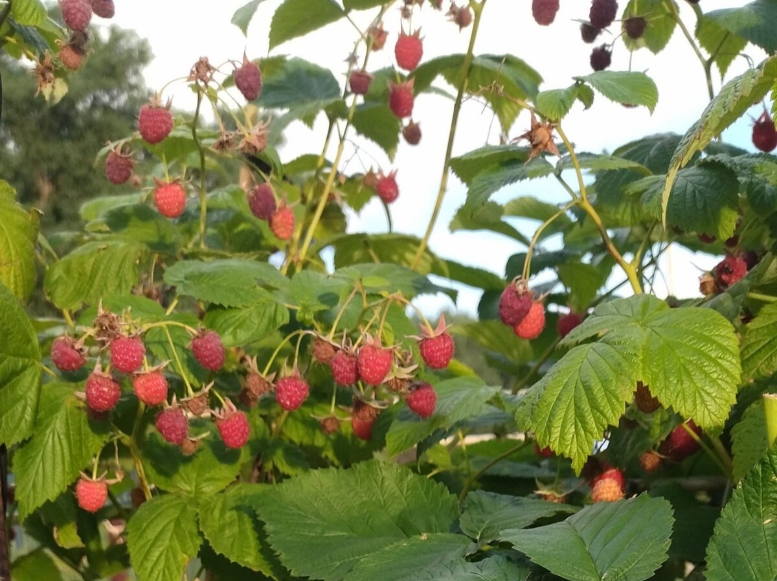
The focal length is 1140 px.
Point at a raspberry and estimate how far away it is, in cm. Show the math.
Location: (373, 363)
Edges: (373, 385), (375, 341)
Apparent size = √((375 - 373)² + (385 - 341)²) = 44 px
Physical size ≈ 2.1 cm
Depth = focal length × physical size / apparent size = 1140 × 2.1 / 44 = 54.4 cm
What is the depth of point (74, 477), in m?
0.57
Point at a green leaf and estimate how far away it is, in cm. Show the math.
Location: (55, 447)
Edges: (22, 517), (81, 384)
Apparent size = √((81 - 22)² + (517 - 384)²) = 145 px
Physical size ≈ 7.4 cm
Depth = focal length × physical size / apparent size = 1140 × 7.4 / 145 = 58.2 cm
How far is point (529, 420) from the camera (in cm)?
49.4
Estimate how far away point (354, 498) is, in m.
0.57
